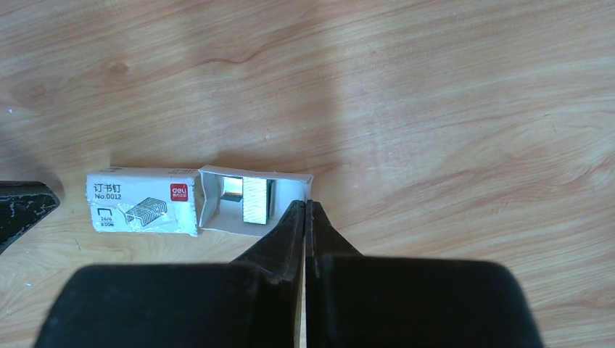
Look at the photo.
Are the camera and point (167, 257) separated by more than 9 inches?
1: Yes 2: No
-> 2
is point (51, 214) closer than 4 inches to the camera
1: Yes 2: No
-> 2
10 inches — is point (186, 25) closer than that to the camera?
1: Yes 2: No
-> 1
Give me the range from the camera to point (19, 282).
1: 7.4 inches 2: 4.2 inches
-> 1
